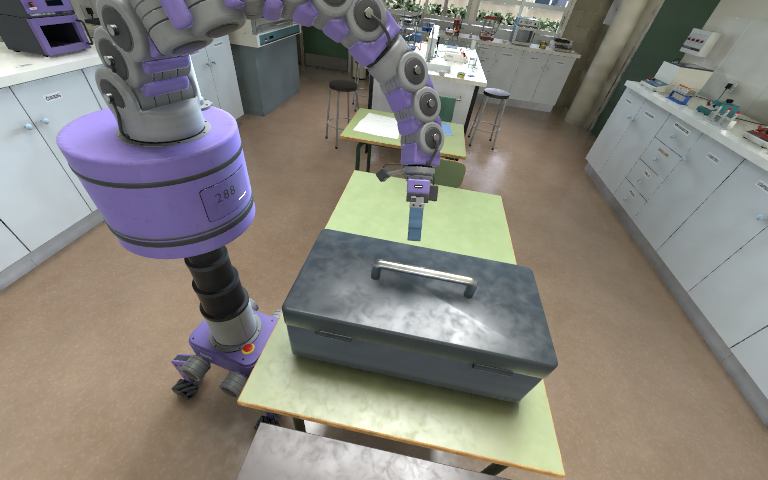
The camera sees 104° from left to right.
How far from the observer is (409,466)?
0.702 meters

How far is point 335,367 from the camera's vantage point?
806 mm

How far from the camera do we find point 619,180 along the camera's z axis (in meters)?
2.964

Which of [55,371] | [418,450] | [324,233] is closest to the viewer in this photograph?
[324,233]

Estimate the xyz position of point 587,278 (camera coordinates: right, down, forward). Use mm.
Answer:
(1524, 288, 2269)

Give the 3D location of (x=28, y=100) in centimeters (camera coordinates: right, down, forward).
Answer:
(-190.9, -74.9, 162.7)

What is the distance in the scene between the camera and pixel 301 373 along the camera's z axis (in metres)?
0.786

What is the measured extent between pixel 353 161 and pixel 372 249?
2576 millimetres

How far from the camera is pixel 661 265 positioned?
2.377 meters

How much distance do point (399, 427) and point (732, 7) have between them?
454.3 cm

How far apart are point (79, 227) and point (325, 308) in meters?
2.375

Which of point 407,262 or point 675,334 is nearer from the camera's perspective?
point 407,262

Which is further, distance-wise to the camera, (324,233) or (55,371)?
(55,371)

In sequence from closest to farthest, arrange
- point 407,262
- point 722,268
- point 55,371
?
point 407,262 → point 55,371 → point 722,268

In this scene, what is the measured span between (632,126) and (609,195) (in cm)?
67.5

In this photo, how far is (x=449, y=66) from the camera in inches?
121.99

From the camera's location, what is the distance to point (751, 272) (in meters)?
1.719

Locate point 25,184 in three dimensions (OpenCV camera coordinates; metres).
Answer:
(-1.989, -0.308, 1.682)

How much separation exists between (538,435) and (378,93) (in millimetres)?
3012

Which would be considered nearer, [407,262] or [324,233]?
[407,262]

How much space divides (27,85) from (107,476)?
1.973m

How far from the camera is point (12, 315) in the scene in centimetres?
160.6

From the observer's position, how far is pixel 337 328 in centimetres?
69.0
